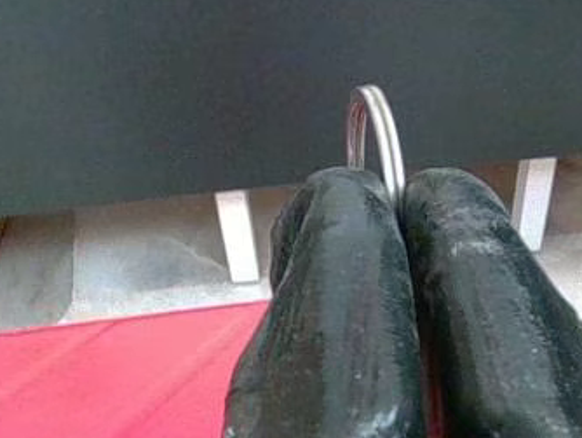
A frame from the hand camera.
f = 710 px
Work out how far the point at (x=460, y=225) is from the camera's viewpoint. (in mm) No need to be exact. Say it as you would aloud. Seventy-three millimetres
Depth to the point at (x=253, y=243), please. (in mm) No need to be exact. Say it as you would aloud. Nine hundred fifty-six millimetres
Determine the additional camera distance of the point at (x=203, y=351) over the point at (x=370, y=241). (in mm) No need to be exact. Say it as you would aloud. Two hundred thirty-eight millimetres
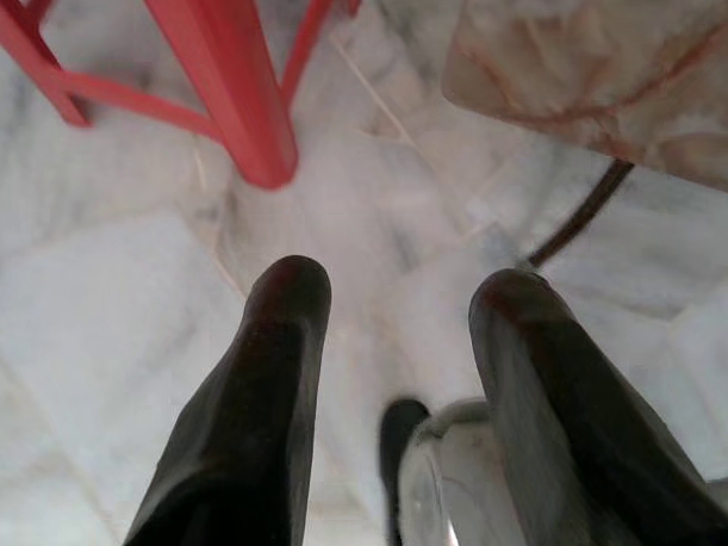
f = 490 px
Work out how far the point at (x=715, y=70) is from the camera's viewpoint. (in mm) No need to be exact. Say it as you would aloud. Three hundred eight millimetres
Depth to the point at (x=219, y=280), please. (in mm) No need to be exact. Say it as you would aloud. Six hundred forty-seven millimetres
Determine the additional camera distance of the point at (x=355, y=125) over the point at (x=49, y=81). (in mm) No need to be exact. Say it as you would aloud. One hundred twenty-three millimetres
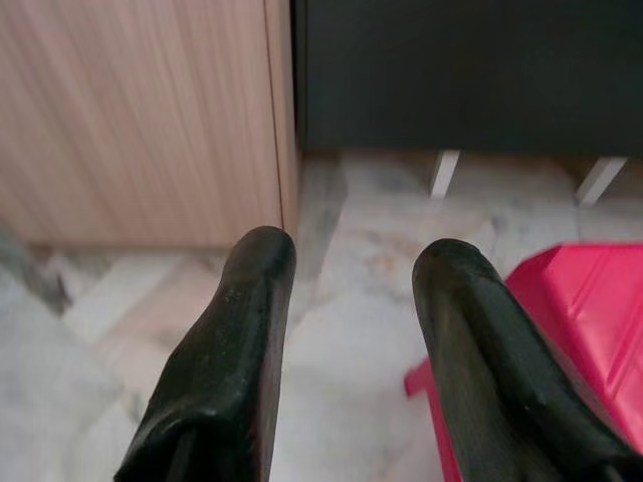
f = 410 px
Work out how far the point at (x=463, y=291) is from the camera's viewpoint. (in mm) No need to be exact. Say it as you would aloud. Seventy-eight millimetres
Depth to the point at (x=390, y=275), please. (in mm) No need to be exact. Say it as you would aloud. Nine hundred forty-one millimetres
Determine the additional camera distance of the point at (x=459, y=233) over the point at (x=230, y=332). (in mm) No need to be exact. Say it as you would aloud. Nine hundred sixty-seven millimetres
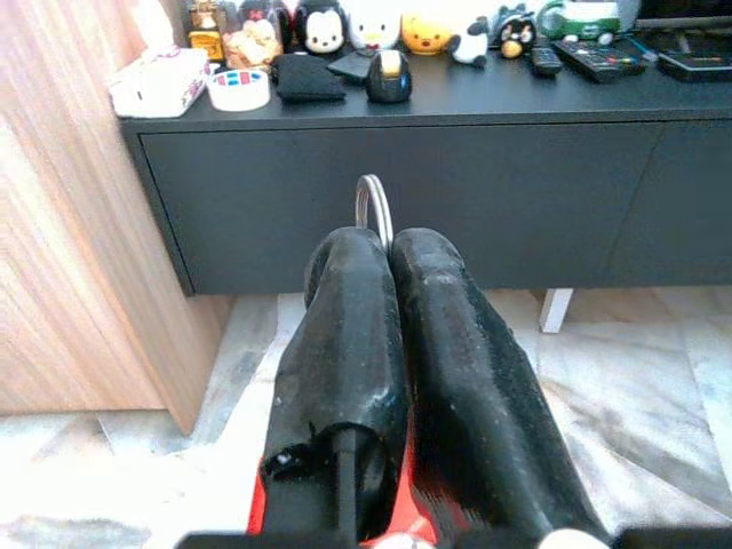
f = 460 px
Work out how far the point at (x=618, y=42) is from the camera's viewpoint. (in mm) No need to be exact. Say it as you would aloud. Eight hundred ninety-four millimetres
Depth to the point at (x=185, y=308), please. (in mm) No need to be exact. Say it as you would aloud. Eight hundred ninety-seven millimetres
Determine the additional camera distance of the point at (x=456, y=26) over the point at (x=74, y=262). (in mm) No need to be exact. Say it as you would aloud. Two hundred thirty-four millimetres
